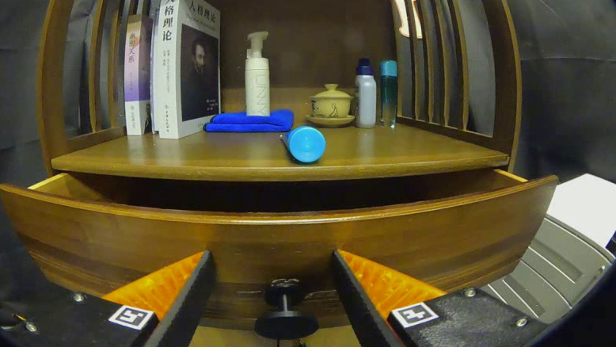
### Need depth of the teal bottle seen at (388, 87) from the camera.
46.1cm.

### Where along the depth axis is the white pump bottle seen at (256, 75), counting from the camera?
41.3cm.

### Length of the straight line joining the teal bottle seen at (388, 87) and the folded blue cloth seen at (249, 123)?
27.7cm.

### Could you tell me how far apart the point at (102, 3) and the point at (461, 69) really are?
54.7cm.

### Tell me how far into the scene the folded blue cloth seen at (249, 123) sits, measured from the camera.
39.6cm.

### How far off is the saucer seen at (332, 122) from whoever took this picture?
44.0cm.

